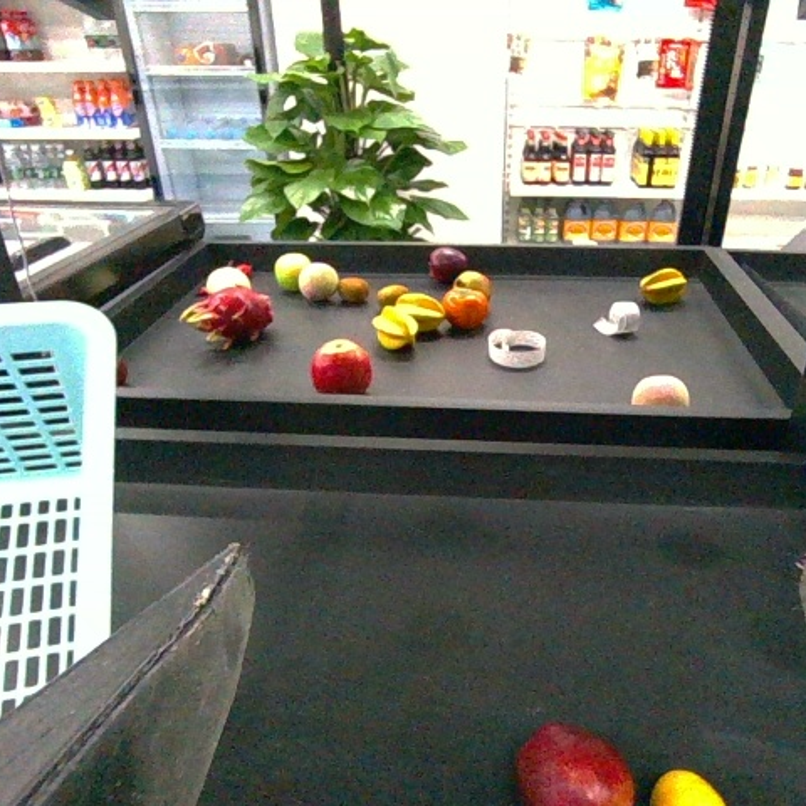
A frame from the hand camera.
Input: Would the hand remain short of the red fruit following a 13 cm forward move along its axis?
Output: Yes
Input: how much to nudge the hand left or right for the red fruit
Measure in centimeters. Number only. Use signs: + is left.
Output: -7.4
